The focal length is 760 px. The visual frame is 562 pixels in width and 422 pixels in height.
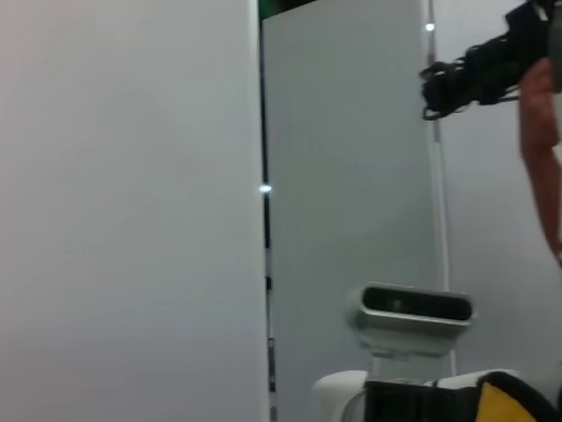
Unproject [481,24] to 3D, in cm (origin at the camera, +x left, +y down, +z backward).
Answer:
(-36.6, -34.2, -142.9)

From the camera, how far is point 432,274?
138.2 cm

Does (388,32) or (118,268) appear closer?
(118,268)

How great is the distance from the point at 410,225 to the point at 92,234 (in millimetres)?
668

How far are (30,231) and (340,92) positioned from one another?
2.557 feet

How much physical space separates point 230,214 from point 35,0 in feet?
1.274

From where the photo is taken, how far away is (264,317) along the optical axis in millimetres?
931

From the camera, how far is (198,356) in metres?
0.914

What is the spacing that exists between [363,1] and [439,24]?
0.181 meters

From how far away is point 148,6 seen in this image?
3.262 feet

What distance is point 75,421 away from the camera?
0.911 m

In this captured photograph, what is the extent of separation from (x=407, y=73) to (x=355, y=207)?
27.2 cm

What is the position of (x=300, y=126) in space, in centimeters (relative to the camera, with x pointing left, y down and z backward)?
(-4.0, -17.7, -159.5)

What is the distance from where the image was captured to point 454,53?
1429mm

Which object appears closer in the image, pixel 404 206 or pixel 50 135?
pixel 50 135

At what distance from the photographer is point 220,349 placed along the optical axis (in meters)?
0.914

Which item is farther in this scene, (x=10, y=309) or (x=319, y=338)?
(x=319, y=338)

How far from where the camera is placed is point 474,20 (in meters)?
1.434

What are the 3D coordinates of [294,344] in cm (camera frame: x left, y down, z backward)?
(-2.7, 27.1, -154.5)

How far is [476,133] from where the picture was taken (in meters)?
1.397

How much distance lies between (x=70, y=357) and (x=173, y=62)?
1.284ft
